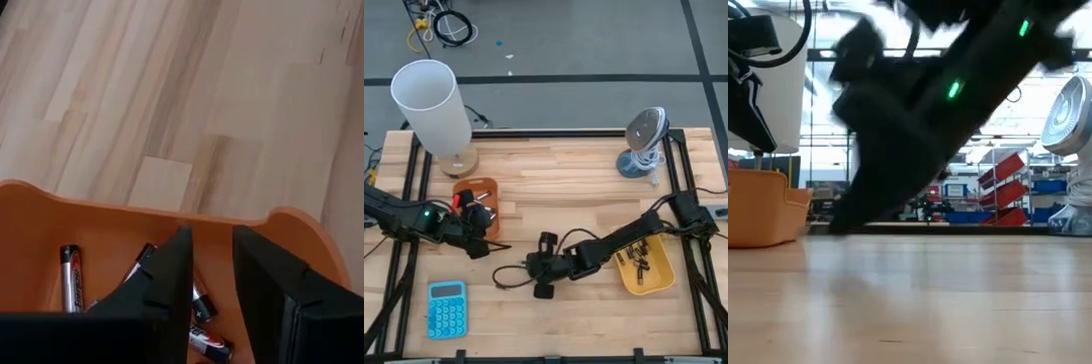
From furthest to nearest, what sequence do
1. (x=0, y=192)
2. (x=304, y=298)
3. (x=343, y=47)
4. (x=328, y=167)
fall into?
(x=343, y=47)
(x=328, y=167)
(x=0, y=192)
(x=304, y=298)

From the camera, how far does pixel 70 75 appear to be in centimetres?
31.5

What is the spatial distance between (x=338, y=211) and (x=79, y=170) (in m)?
0.199

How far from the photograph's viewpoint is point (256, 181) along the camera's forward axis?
223 millimetres

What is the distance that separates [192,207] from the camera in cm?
23.2

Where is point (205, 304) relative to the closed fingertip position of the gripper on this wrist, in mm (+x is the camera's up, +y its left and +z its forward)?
(-53, -5, 83)

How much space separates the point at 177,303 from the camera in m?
0.064

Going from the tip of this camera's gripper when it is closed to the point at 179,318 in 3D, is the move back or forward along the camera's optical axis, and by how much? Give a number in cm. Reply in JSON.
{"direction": "back", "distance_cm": 4.2}

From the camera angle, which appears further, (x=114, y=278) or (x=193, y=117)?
(x=193, y=117)

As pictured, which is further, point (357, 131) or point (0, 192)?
point (357, 131)

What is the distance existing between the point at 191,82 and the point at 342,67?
111 mm

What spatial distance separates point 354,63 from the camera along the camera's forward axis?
227 mm

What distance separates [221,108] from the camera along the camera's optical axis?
25.0cm

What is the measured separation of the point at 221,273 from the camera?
20.6 cm

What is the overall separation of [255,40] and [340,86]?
0.076 metres

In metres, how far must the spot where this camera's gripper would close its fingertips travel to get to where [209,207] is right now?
0.119

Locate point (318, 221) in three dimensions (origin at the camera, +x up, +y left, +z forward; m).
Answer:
(-0.024, -0.085, 0.203)

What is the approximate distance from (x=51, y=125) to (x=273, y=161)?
20.3 centimetres

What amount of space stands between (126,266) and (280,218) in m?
0.128

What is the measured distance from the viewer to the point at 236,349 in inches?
7.50

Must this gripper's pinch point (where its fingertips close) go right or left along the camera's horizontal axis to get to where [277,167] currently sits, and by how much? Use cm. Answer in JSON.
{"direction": "right", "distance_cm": 5.6}

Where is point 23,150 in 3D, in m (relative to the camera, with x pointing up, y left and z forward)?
(0.030, 0.148, 0.304)

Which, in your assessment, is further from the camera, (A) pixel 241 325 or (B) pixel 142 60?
(B) pixel 142 60

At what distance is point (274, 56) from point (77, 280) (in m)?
0.221

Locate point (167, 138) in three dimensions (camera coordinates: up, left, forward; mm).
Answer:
(34, 12, 257)

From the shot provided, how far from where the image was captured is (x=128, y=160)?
0.263m

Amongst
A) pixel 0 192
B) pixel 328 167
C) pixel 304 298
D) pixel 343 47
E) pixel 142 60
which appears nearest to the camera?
pixel 304 298
